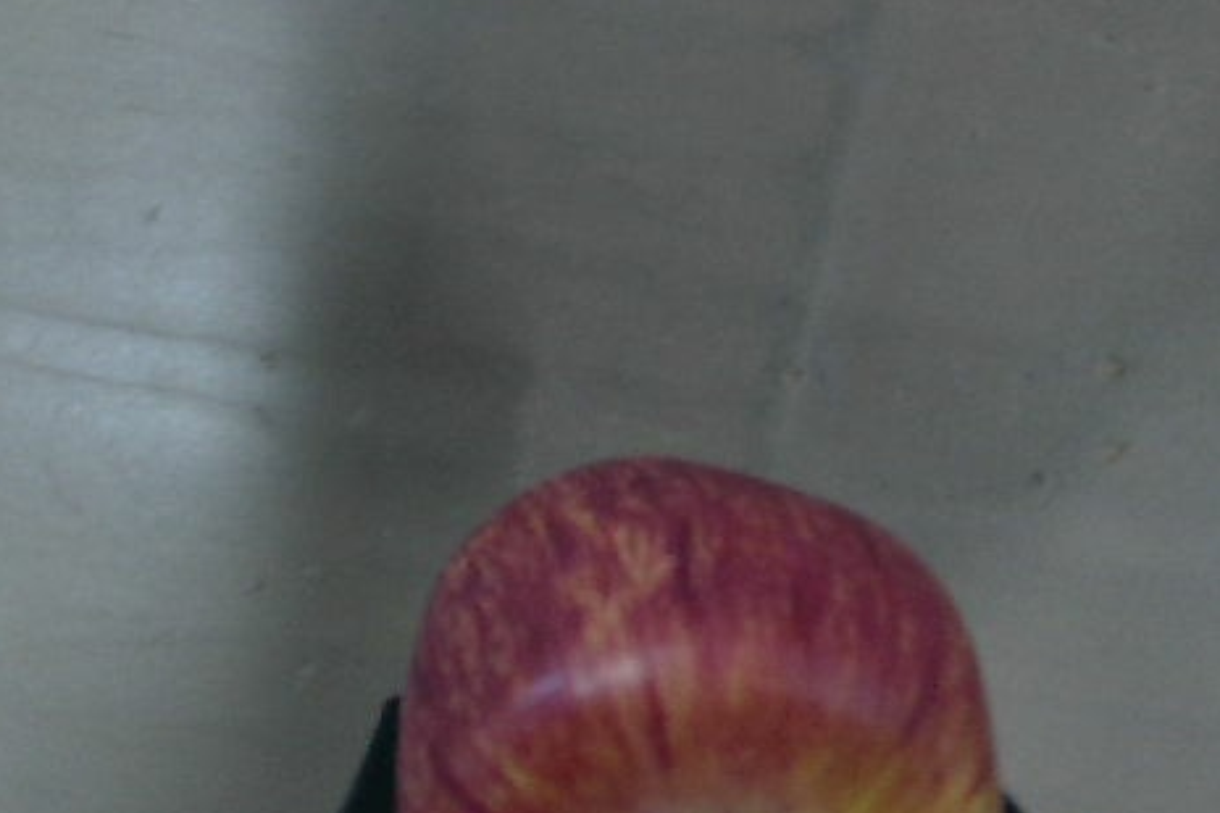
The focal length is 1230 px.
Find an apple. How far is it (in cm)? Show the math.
Pixel: (695, 769)
Edges: (400, 728), (987, 728)
Size in pixels = 987 - 400 = 587 px
Physical size ≈ 5.5 cm
Depth = focal length · physical size / size in pixels = 1230 · 5.5 / 587 = 11.5 cm
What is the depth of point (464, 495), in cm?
21.9
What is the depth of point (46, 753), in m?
0.242
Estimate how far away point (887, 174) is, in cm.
19.8
